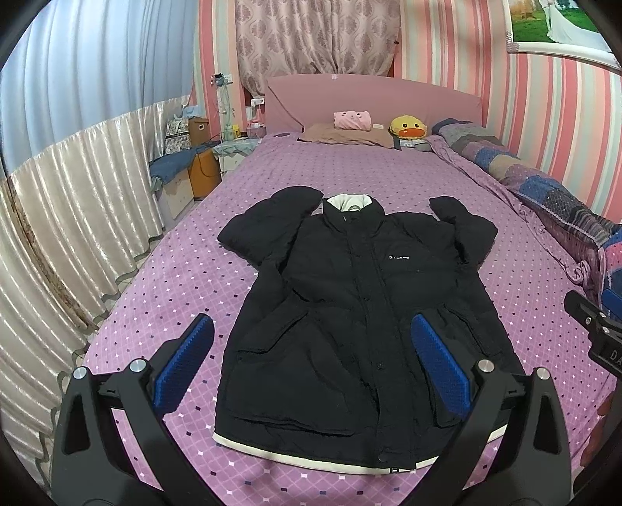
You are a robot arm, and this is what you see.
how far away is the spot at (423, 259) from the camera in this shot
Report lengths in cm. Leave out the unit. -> 55.0
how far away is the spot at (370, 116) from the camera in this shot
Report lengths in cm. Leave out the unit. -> 163.5
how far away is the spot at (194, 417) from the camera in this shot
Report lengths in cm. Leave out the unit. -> 28.5
